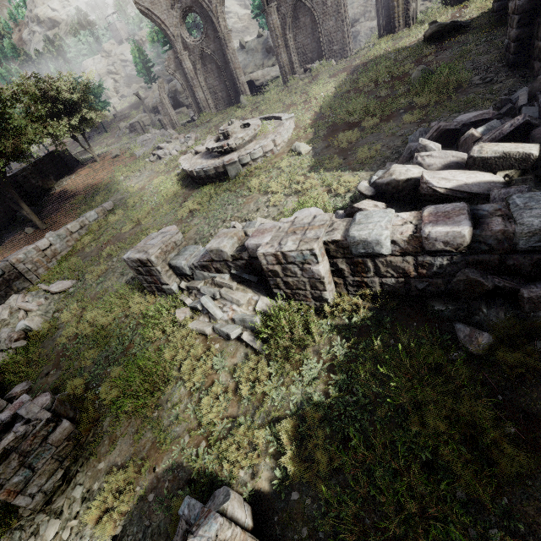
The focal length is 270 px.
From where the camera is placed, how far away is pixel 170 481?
183 inches

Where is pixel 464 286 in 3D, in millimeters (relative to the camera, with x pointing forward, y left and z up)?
(4418, -3169, -269)

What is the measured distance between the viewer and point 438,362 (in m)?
3.87

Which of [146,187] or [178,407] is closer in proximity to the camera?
[178,407]

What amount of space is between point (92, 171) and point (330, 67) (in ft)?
72.5

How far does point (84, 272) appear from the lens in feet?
39.0

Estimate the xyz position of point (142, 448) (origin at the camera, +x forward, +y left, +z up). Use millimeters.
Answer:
(5223, 2473, -3436)

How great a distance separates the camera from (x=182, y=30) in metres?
21.2

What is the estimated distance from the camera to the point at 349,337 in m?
5.10

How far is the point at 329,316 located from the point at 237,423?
2.58m

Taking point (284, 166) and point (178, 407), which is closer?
point (178, 407)

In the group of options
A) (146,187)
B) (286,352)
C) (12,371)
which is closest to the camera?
(286,352)

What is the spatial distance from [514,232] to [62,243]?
58.3ft

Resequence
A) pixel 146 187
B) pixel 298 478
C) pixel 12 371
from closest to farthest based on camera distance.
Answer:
pixel 298 478, pixel 12 371, pixel 146 187

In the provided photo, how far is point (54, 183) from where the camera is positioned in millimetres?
26641

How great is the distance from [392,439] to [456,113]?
9.51 m

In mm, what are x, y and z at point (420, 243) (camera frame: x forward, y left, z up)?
(4305, -2388, 437)

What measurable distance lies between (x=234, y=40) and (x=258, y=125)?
77.2 m

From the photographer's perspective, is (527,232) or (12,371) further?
(12,371)

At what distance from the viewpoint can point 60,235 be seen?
14172mm

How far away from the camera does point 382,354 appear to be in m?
4.57

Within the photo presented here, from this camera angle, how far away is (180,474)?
15.3 ft

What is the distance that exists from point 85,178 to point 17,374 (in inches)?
826
